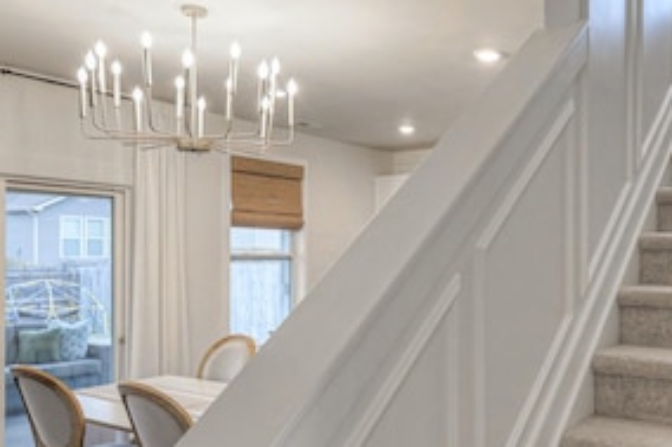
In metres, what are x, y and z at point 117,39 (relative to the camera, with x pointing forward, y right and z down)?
(4.16, -1.12, -0.98)

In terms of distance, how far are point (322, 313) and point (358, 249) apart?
0.15m

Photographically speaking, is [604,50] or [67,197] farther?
[67,197]

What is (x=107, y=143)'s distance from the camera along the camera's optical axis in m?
5.31

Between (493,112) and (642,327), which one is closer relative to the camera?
(493,112)

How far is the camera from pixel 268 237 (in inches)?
266

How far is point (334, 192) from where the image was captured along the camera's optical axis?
7257 millimetres

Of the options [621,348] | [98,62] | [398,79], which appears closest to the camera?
[621,348]

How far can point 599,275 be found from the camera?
1932 mm

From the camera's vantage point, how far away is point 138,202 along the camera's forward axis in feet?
17.9

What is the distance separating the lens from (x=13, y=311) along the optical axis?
496 centimetres

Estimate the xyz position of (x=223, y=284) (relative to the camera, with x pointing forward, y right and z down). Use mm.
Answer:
(5991, -857, 507)

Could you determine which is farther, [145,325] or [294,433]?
[145,325]

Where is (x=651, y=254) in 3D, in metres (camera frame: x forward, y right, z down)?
(2.13, 1.01, 0.10)

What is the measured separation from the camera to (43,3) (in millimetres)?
3627

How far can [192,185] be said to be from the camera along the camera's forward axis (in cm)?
582

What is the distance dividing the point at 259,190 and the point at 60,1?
3.01 meters

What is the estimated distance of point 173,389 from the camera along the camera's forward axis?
4026mm

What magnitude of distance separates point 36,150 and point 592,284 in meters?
4.07

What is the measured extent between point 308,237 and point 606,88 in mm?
5098

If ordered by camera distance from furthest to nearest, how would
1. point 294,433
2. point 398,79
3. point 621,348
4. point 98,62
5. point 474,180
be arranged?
point 398,79
point 98,62
point 621,348
point 474,180
point 294,433

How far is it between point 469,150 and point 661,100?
1.42 m

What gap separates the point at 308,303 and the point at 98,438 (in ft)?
13.5
